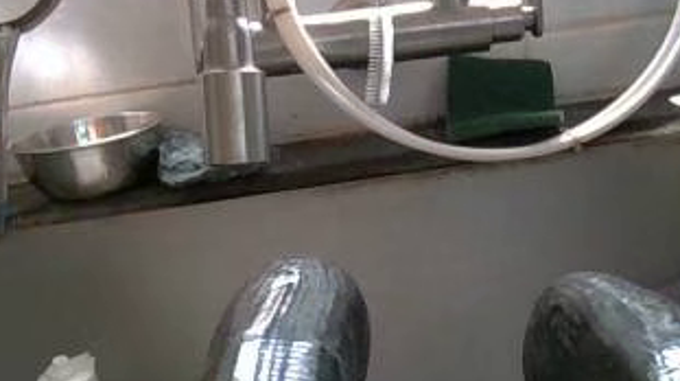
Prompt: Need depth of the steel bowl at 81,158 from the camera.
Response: 47.1 centimetres

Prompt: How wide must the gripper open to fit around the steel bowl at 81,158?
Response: 7.3 centimetres

